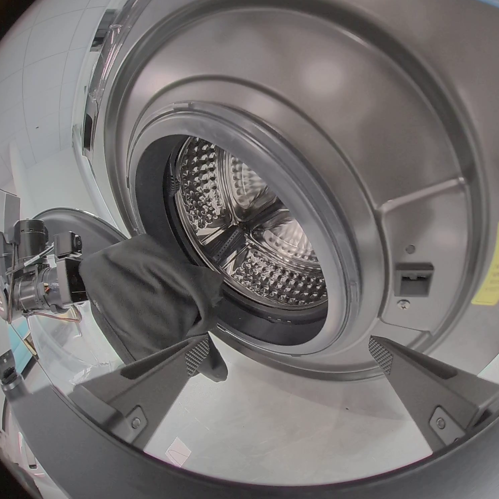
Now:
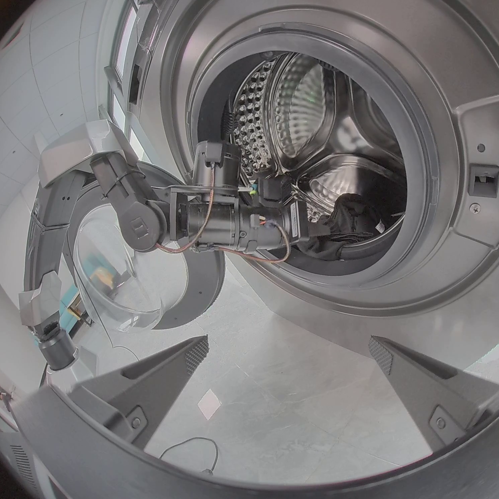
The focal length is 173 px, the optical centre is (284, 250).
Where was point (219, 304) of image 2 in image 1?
hidden
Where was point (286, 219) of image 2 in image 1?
moved
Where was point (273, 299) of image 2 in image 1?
[228, 354]
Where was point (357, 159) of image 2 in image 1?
hidden
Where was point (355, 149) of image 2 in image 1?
hidden
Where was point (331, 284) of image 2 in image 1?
[274, 351]
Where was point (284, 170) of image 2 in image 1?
[237, 221]
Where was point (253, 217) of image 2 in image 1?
moved
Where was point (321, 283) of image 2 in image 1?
[266, 349]
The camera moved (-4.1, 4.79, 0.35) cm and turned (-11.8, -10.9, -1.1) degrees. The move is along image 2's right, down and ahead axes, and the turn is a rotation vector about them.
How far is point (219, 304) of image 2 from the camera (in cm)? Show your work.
In image 1: hidden, so can't triangulate
Depth: about 82.5 cm
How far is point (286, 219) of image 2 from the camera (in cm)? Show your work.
In image 1: it moved, so can't triangulate
Depth: about 21.2 cm
